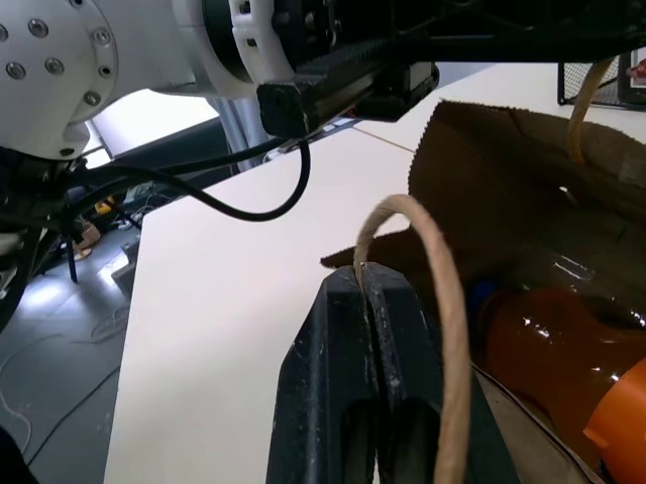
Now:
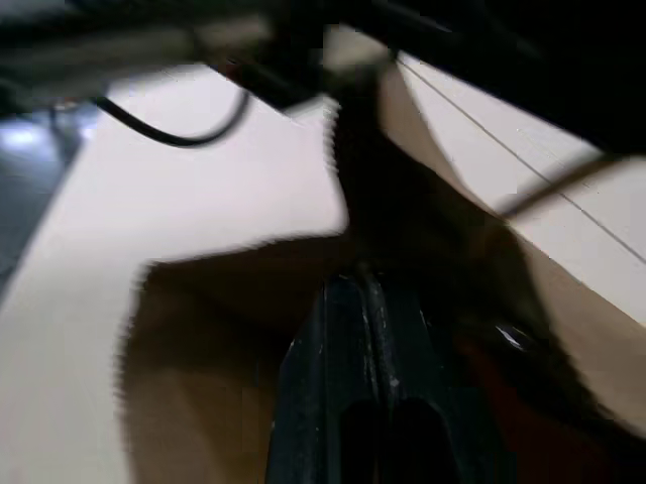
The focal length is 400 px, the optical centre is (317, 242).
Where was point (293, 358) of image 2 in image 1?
on the gripper
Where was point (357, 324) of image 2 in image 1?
on the gripper
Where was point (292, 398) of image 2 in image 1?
on the gripper
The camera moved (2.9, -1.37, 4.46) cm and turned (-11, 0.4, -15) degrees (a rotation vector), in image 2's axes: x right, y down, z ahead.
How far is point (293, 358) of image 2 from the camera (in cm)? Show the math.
Same point in image 1: it moves with the camera, so can't triangulate
Depth by eye ~ 6.8 cm
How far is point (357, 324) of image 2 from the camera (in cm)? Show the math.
Same point in image 1: it moves with the camera, so can't triangulate
Depth by eye ~ 7.0 cm
